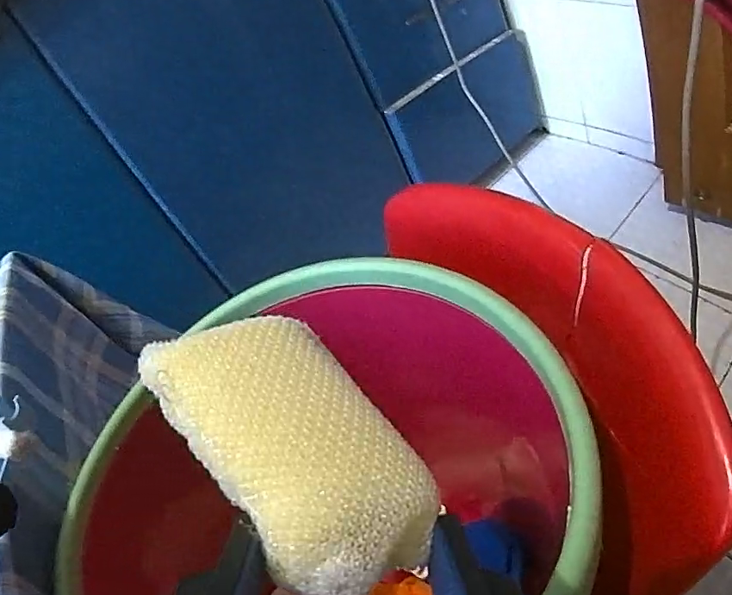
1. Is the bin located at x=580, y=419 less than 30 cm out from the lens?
Yes
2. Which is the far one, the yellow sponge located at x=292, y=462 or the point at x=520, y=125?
The point at x=520, y=125
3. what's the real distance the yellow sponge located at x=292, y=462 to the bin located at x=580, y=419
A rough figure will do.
12 cm
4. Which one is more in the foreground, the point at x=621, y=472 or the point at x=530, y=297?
The point at x=621, y=472
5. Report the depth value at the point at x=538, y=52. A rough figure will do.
98 cm
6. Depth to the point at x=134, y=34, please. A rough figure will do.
57 cm
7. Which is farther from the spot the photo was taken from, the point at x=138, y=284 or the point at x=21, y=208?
The point at x=138, y=284
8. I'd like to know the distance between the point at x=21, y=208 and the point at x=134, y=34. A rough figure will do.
26 cm
